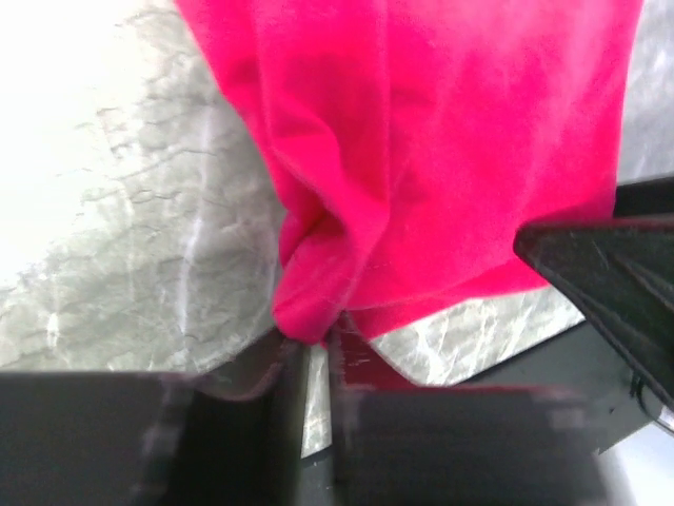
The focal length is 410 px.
Query: How much further from the lens than the point at <94, 428> is the point at <189, 338>? No need to be exact.
Result: 4 inches.
Query: Range to the point at <480, 91>? No need to be exact.
Result: 6 inches.
Query: Please tell me the depth of the point at <669, 391> as seen from the camera. No need to be exact.
Result: 5 inches.
Query: Need the closer of the point at <495, 33> and the point at <360, 486> to the camera.
Result: The point at <360, 486>.
Query: camera to the point at <596, 195> distance pls
No need to be exact.
Result: 7 inches.
